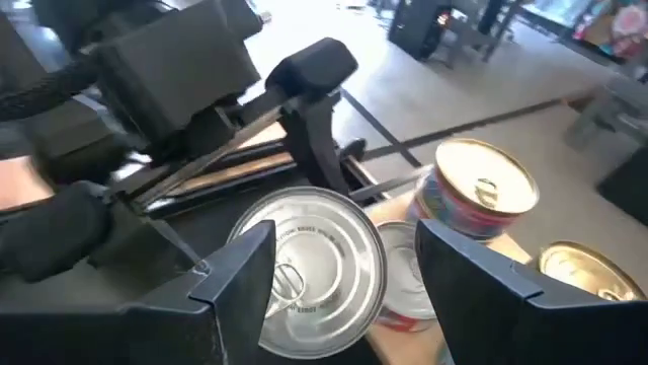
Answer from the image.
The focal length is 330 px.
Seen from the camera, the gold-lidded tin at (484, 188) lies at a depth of 10.5 inches.
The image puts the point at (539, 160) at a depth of 88.4 inches.
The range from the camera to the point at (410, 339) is 10.0 inches.
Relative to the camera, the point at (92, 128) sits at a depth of 13.1 inches.
